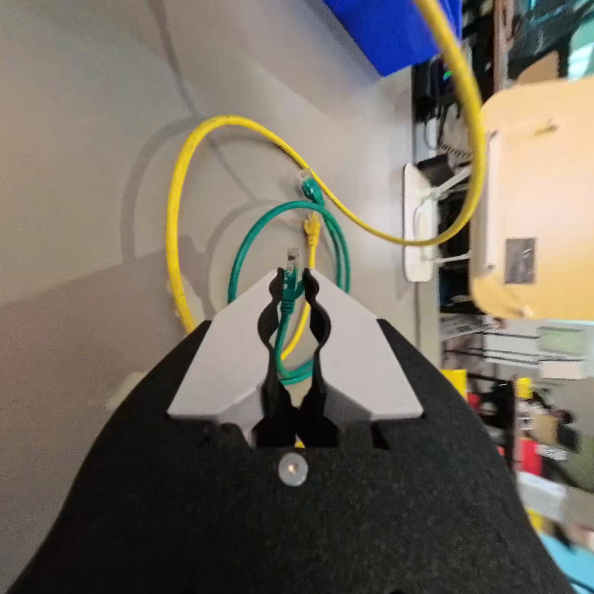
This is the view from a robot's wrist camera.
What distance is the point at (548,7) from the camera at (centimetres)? 315.3 cm.
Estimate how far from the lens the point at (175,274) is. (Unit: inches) 5.6 in.
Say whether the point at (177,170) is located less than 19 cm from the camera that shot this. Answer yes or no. Yes.
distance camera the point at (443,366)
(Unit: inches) 132.1 in.
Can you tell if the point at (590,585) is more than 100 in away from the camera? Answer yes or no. Yes.
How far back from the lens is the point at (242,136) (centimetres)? 20.4 cm.
